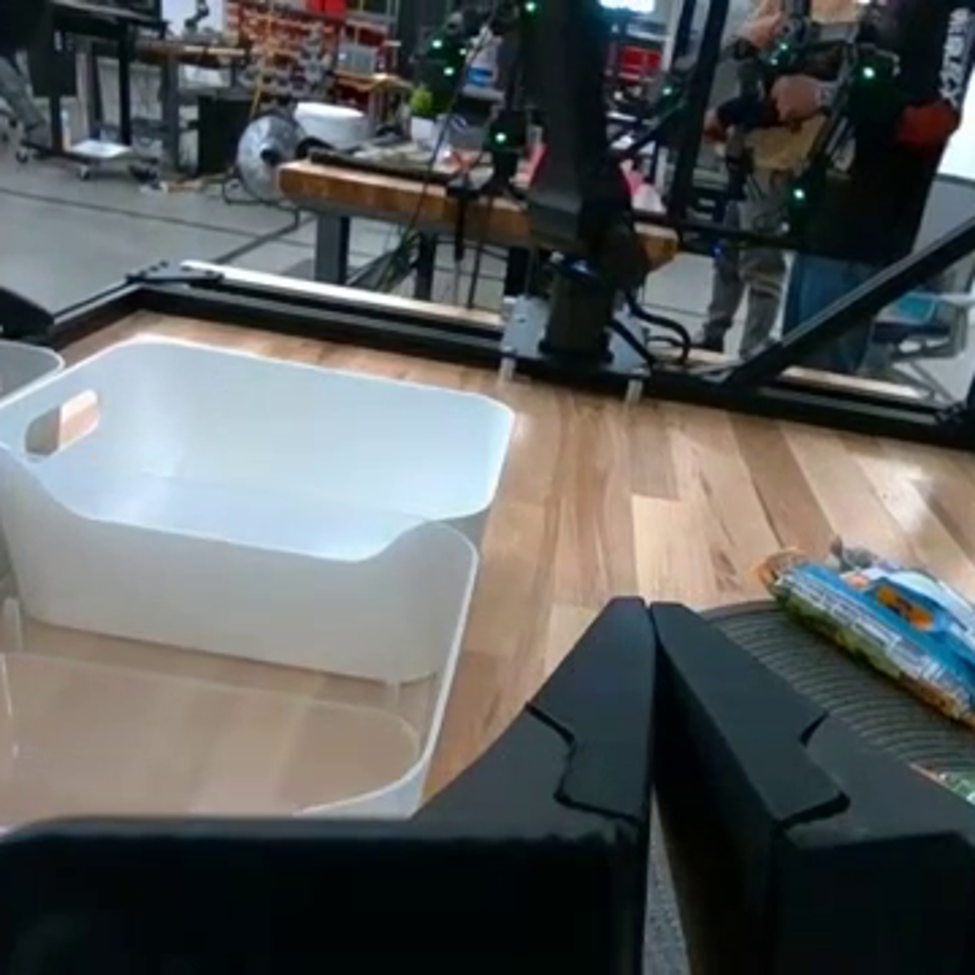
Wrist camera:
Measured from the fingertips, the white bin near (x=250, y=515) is 37.2 centimeters away.
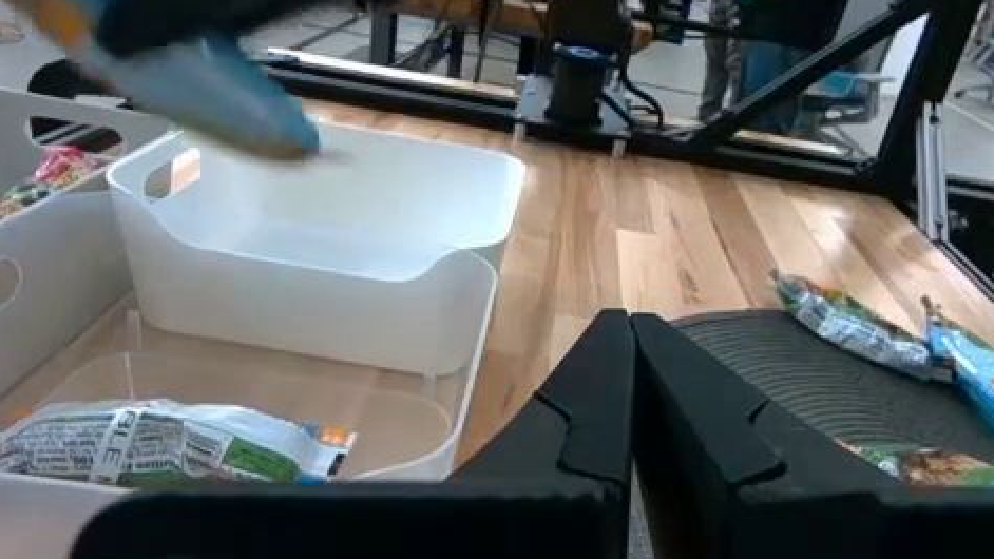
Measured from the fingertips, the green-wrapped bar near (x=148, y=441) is 22.6 centimeters away.
